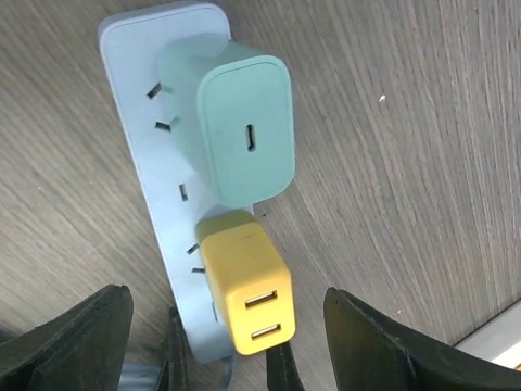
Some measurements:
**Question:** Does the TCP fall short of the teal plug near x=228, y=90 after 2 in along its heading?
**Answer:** no

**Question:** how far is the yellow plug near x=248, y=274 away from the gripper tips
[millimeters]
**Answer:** That's about 11 mm.

